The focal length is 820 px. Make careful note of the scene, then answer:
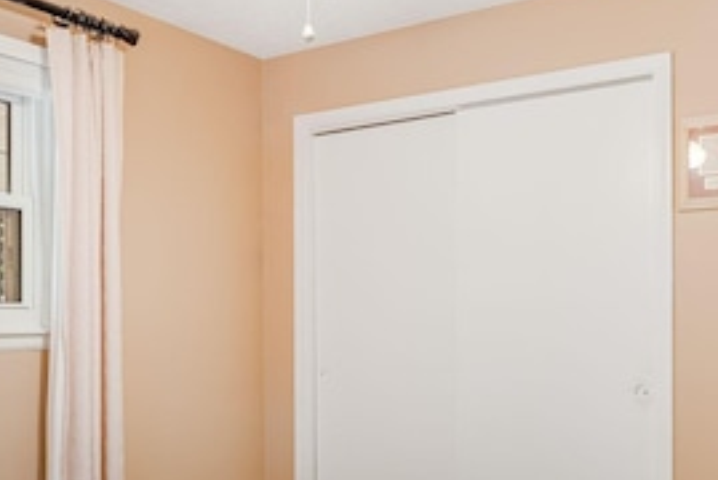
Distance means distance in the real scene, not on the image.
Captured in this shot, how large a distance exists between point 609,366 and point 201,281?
1.63m

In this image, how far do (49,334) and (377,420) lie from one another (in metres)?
1.47

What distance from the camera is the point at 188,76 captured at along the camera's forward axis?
3.46 meters

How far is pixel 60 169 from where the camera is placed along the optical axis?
2727mm

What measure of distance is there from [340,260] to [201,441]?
100cm

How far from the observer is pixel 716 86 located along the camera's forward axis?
294 centimetres

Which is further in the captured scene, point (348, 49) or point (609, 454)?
point (348, 49)

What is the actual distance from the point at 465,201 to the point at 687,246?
0.83m

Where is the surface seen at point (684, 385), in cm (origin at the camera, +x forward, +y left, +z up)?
(289, -107, -50)

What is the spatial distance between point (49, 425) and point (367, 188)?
169 cm

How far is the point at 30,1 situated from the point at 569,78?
1905 mm

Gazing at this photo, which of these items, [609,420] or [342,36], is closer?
[609,420]

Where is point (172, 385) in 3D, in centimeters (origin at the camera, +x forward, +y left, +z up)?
(327, 77, -60)

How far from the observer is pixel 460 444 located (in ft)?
10.8

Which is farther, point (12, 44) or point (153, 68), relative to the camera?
point (153, 68)

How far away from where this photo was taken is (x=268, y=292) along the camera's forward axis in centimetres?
381

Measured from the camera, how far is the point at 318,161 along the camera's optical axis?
378 cm

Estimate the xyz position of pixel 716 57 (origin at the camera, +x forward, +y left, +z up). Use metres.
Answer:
(2.95, -1.15, 0.58)

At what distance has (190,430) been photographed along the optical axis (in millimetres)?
3346

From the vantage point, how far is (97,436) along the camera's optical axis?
2.71m

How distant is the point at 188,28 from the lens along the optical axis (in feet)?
11.3
